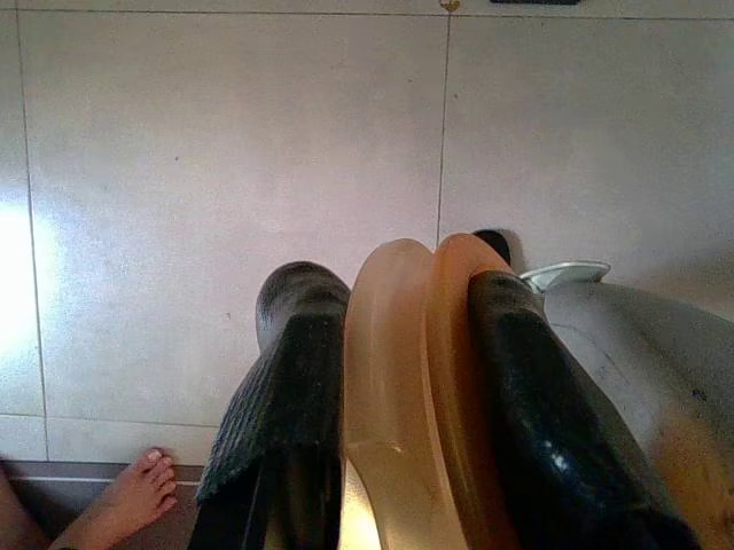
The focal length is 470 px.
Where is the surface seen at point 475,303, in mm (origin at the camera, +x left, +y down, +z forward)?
(-18, 5, 81)

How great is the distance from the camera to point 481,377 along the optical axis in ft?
0.230

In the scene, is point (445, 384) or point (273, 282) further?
point (273, 282)

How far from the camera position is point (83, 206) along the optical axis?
68.6 centimetres

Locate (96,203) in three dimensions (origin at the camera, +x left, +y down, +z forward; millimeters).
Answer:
(412, -106, 684)

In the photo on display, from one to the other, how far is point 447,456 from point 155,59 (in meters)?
0.743

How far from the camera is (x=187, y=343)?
2.299 ft

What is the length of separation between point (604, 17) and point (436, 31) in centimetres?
21.7

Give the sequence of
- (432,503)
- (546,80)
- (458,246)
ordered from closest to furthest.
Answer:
1. (432,503)
2. (458,246)
3. (546,80)

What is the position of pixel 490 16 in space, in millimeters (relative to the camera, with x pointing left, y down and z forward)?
(-153, -340, 607)

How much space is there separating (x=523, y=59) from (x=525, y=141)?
4.21 inches

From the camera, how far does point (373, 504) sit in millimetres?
67

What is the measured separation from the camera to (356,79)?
630mm

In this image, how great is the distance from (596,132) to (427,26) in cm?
26.6

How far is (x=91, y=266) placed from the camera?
69.9cm

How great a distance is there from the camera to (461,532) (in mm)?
60

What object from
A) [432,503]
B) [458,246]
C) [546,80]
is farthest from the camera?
[546,80]

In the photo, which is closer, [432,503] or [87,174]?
[432,503]

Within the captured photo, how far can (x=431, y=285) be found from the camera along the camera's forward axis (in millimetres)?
84

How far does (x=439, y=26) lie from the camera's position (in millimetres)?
613

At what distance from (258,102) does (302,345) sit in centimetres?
64.6

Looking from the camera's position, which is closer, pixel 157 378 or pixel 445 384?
pixel 445 384

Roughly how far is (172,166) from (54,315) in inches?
12.06
